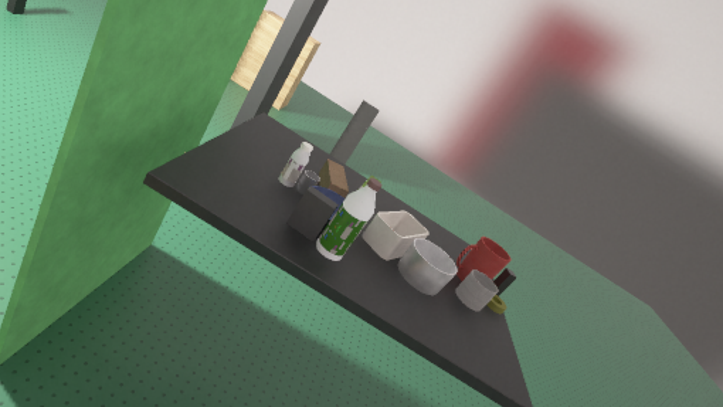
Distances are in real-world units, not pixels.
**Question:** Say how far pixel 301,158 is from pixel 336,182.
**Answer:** 137mm

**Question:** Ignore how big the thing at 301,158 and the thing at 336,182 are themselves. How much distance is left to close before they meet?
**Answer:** 84mm

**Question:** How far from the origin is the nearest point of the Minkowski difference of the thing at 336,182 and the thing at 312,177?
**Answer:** 33mm

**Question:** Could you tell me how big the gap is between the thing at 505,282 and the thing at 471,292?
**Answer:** 85mm

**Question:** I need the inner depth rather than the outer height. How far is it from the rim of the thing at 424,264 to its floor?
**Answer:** 72mm

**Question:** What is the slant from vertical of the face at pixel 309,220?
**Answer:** 0 degrees

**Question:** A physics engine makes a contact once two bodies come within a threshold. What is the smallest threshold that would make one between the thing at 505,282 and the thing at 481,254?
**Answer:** 17mm

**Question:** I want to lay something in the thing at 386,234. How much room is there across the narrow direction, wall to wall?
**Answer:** 86mm

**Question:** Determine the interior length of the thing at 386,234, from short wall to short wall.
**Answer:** 159mm

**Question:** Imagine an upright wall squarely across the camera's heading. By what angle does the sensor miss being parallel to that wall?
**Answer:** 22 degrees

